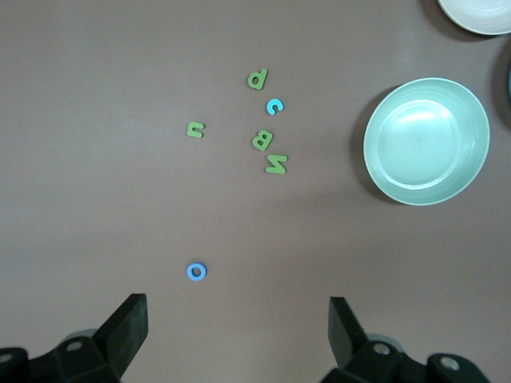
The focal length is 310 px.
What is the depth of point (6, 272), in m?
0.55
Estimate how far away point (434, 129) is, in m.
0.50
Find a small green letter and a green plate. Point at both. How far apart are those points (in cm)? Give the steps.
Small green letter: pixel (261, 141), depth ≈ 50.6 cm
Green plate: pixel (426, 140), depth ≈ 50.0 cm
Difference across the image ≈ 26.9 cm
Depth difference = 50.6 - 50.0 = 0.6 cm
Distance = √(difference across the image² + depth difference²) = √(26.9² + 0.6²) = 26.9 cm
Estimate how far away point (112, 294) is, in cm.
55.7
